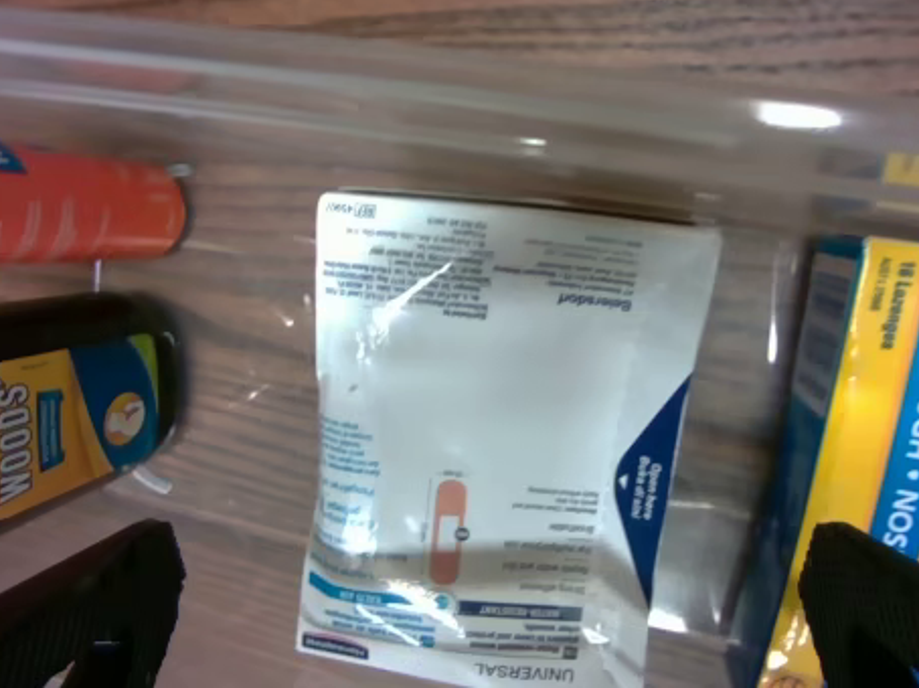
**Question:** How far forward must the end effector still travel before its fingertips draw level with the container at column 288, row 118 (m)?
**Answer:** Roughly 0.12 meters ahead of the tips.

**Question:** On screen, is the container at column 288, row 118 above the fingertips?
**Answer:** Yes.

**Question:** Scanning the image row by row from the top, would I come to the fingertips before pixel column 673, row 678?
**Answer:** Yes.

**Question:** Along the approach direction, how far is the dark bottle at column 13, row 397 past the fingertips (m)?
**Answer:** I'd say 0.05 meters.

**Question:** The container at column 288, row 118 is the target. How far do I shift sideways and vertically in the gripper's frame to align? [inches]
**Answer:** Go 2 inches left and 2 inches up.

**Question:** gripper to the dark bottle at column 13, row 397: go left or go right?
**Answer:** The answer is left.

